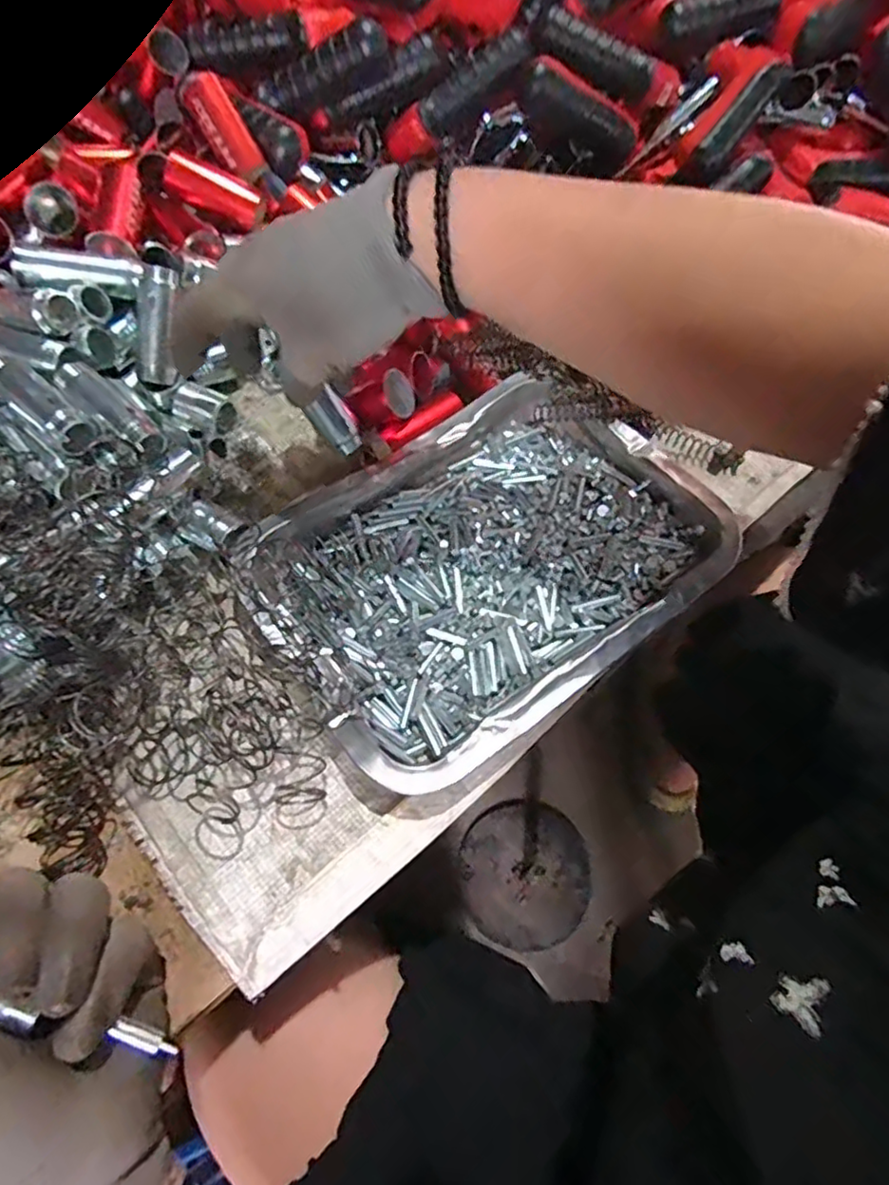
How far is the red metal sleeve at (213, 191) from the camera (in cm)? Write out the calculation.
Opposite edges: (164, 166), (263, 215)
Real size ~ 7.6 cm
Apparent size = sqrt((263 - 164)**2 + (215 - 166)**2) = 110 px
Focal length ~ 620 px
Distance = focal length * real size / apparent size = 620 * 7.6 / 110 = 42.8 cm
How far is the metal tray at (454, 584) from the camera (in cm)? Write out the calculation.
Opposite edges: (340, 744), (711, 490)
Real size ~ 26.0 cm
Apparent size = sqrt((711 - 340)**2 + (744 - 490)**2) = 450 px
Distance = focal length * real size / apparent size = 620 * 26.0 / 450 = 35.8 cm
